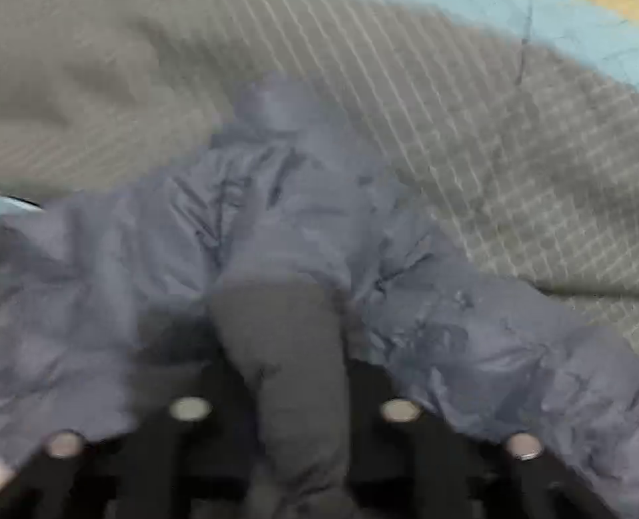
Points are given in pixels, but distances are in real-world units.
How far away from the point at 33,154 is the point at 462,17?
13.80 inches

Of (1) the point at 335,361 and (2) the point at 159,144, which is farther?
(2) the point at 159,144

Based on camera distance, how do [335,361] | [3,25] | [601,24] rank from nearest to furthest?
[335,361]
[601,24]
[3,25]

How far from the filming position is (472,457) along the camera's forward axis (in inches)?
2.83

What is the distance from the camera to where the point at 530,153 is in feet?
0.772

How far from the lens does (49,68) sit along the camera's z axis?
0.271m

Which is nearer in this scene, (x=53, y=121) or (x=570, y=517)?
(x=570, y=517)

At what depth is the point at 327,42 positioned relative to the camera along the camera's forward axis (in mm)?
243

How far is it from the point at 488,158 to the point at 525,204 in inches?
1.56

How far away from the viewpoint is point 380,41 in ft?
0.785

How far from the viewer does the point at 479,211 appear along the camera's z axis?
9.91 inches

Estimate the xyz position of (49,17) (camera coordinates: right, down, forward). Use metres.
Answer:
(-0.246, -0.220, 0.269)

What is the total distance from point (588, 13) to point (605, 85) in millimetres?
62

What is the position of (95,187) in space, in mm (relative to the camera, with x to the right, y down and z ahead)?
(-164, -52, 267)

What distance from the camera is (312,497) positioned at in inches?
3.24

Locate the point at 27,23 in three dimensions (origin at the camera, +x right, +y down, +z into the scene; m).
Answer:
(-0.279, -0.225, 0.272)

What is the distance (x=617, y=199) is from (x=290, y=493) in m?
0.276

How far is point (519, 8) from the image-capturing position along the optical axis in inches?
8.81

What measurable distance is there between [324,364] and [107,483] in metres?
0.057

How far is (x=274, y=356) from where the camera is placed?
0.097m

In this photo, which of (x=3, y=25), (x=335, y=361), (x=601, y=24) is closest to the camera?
(x=335, y=361)

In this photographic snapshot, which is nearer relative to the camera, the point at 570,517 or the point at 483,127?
the point at 570,517

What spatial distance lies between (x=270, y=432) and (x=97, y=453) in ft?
0.126
